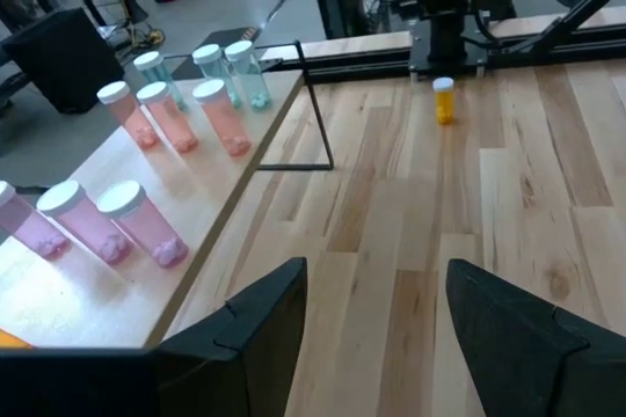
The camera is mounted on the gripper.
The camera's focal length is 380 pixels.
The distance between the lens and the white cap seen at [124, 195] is 21.6 centimetres.
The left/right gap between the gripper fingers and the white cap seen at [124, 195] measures 14.1 centimetres to the left.
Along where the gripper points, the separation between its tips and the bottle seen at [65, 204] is 11.7 centimetres.
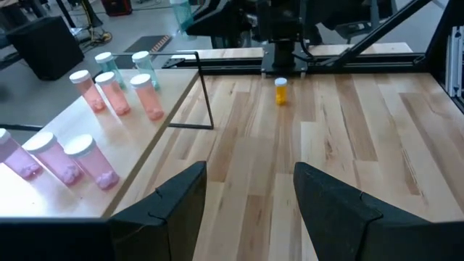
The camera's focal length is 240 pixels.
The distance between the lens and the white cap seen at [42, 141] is 22.9 centimetres.
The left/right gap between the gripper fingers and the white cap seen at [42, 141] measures 19.9 centimetres to the left.
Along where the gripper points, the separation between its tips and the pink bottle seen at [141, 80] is 20.7 centimetres.
